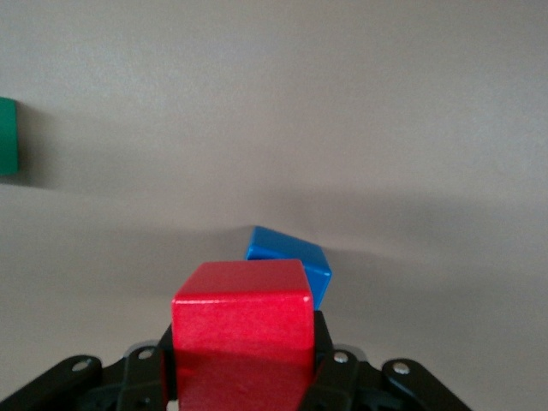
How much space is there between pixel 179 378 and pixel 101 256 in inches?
5.69

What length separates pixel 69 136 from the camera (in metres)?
0.217

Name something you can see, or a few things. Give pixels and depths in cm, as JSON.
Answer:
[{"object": "red block", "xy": [241, 330], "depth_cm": 12.3}, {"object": "blue cube", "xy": [293, 244], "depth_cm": 21.5}]

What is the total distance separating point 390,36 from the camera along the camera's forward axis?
20.5cm

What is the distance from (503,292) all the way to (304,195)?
161 millimetres

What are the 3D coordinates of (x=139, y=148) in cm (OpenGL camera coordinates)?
(-9.1, 3.9, -21.9)

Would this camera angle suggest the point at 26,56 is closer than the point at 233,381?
No

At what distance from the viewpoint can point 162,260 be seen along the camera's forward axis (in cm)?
23.3

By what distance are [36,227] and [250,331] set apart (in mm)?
192

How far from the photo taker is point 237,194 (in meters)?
0.224

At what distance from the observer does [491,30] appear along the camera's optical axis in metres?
0.204

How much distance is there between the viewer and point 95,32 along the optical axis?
20.5 cm

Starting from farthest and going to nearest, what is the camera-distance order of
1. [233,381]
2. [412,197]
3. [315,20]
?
1. [412,197]
2. [315,20]
3. [233,381]

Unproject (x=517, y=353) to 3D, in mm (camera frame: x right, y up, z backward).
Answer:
(180, -109, -245)

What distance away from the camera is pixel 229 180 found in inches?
8.75

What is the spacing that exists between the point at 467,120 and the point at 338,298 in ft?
0.486

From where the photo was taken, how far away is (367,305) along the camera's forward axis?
239 millimetres

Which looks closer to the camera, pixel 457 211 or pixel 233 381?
pixel 233 381
